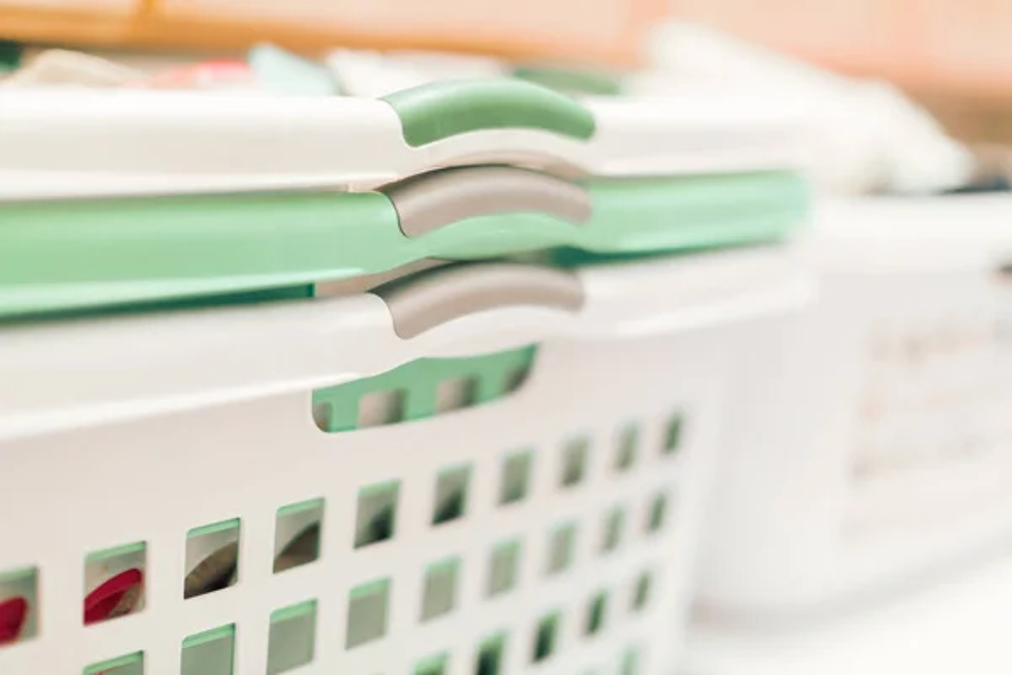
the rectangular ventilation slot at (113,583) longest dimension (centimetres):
3.9
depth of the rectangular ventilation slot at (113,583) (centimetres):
62.0
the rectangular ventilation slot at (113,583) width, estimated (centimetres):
2.7
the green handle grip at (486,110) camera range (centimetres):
63.5
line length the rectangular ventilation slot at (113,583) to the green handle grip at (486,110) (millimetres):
257
